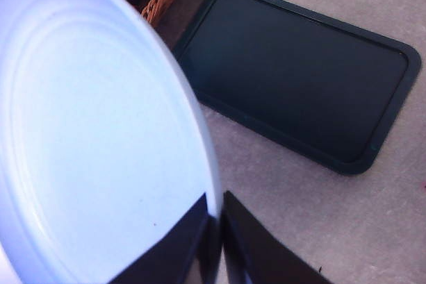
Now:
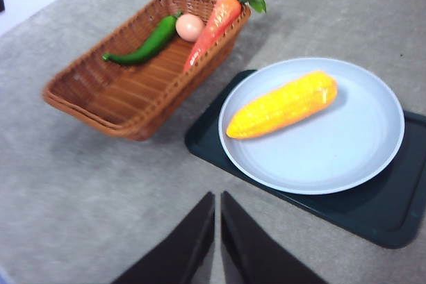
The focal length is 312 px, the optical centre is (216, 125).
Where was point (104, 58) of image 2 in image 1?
out of view
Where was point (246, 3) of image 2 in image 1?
out of view
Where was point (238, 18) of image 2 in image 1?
out of view
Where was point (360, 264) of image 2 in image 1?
[319, 187]
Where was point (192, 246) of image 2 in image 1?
on the gripper
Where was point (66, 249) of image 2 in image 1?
hidden
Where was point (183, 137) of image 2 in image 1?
hidden
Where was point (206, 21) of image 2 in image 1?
out of view
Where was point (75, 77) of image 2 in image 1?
hidden
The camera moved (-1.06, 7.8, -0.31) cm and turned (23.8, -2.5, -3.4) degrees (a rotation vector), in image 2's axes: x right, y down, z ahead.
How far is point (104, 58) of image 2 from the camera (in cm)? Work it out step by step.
In image 1: out of view, so can't triangulate
Depth: about 46.6 cm
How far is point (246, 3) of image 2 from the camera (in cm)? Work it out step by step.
In image 1: out of view, so can't triangulate
Depth: about 48.0 cm
